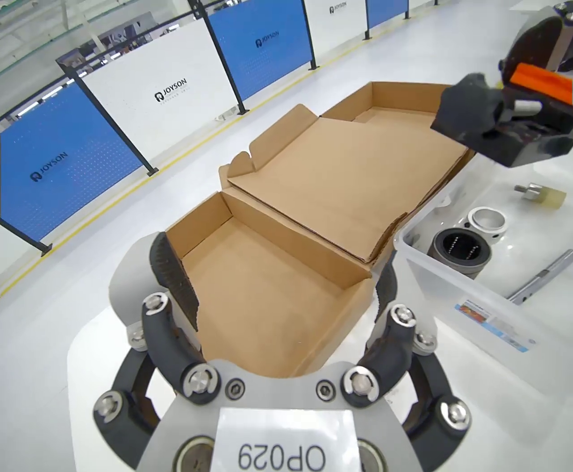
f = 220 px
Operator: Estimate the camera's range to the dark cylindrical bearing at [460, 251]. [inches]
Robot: 8.6in.
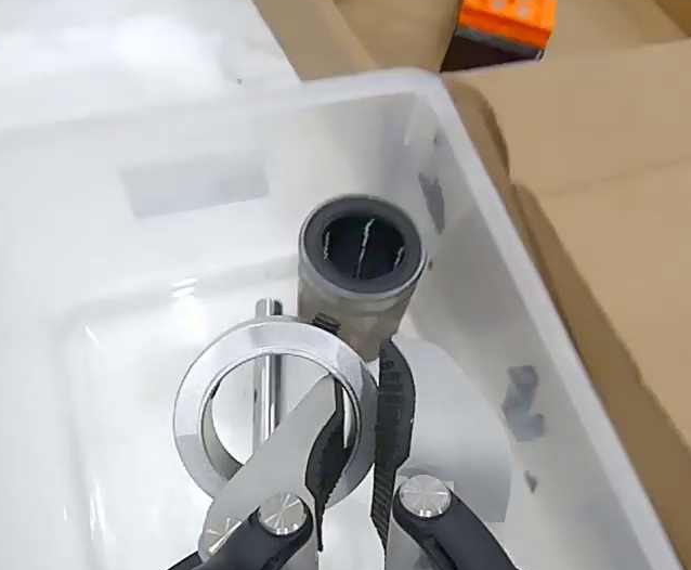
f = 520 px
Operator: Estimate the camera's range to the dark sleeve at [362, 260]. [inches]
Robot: 9.2in.
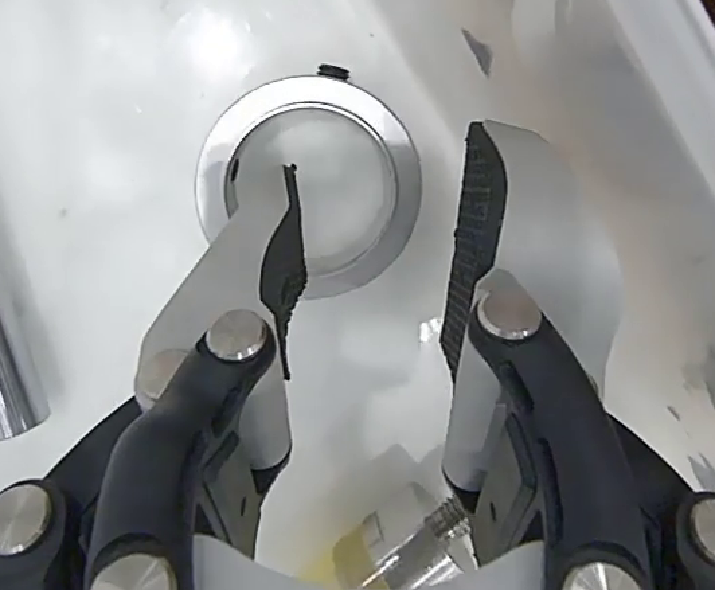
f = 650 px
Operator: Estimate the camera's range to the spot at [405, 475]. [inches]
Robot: 6.9in.
